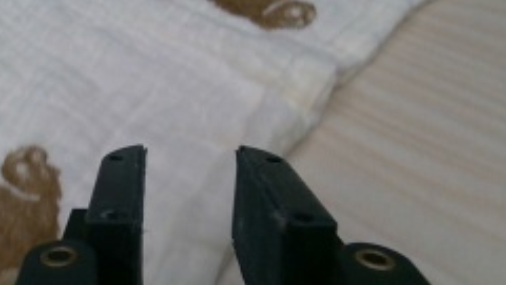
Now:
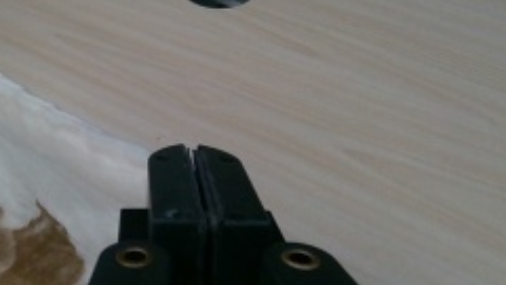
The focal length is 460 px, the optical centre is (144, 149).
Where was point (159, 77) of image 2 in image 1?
out of view
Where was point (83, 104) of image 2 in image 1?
out of view
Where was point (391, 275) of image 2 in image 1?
out of view
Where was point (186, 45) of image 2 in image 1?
out of view
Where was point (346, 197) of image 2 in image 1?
out of view
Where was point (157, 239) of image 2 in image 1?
on the gripper
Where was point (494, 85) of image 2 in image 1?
out of view
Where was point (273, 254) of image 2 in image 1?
on the gripper
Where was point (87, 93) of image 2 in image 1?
out of view
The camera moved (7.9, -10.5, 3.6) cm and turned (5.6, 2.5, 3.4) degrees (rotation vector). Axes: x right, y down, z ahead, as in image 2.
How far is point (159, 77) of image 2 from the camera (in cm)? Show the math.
In image 1: out of view, so can't triangulate
Estimated depth ≈ 25.2 cm
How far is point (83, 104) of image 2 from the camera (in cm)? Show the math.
In image 1: out of view, so can't triangulate
Estimated depth ≈ 24.3 cm
